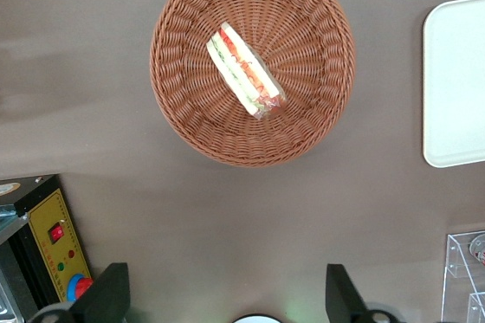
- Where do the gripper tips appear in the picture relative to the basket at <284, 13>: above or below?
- Below.
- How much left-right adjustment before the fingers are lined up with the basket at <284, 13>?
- 6 centimetres to the right.
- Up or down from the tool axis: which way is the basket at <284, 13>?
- Up.
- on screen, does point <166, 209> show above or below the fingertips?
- Above.
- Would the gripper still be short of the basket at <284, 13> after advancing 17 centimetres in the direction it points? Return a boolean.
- True
